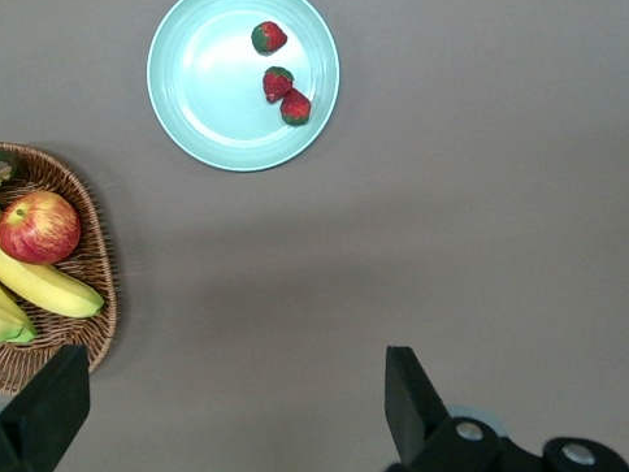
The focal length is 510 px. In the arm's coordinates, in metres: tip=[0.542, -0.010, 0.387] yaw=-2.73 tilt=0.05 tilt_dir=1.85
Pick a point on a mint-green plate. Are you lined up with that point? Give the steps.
Mint-green plate: at (207, 69)
Going straight down, the gripper lands at: (263, 174)
Gap right in the image ≈ -0.058 m
Gap up in the image ≈ 0.115 m
Image right, in the arm's axes = (cos(yaw), sin(yaw)) = (cos(-2.73), sin(-2.73)) = (-0.916, -0.400)
Image up, in the arm's axes = (-sin(yaw), cos(yaw)) = (0.400, -0.916)
Move = gap right × image right + gap up × image up = -0.058 × (-0.916, -0.400) + 0.115 × (0.400, -0.916) = (0.099, -0.082) m
Target = tip + move = (0.542, -0.010) + (0.099, -0.082) = (0.641, -0.092) m
Distance to move = √(0.099² + (-0.082)²) = 0.129 m
Lined up (within 0.02 m)? 0.129 ≥ 0.02, so no
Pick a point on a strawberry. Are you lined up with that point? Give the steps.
Strawberry: at (268, 37)
Going straight down, the gripper lands at: (263, 174)
Gap right in the image ≈ 0.008 m
Gap up in the image ≈ 0.145 m
Image right, in the arm's axes = (cos(yaw), sin(yaw)) = (cos(-2.73), sin(-2.73)) = (-0.916, -0.400)
Image up, in the arm's axes = (-sin(yaw), cos(yaw)) = (0.400, -0.916)
Move = gap right × image right + gap up × image up = 0.008 × (-0.916, -0.400) + 0.145 × (0.400, -0.916) = (0.051, -0.136) m
Target = tip + move = (0.542, -0.010) + (0.051, -0.136) = (0.593, -0.146) m
Distance to move = √(0.051² + (-0.136)²) = 0.145 m
Lined up (within 0.02 m)? 0.145 ≥ 0.02, so no
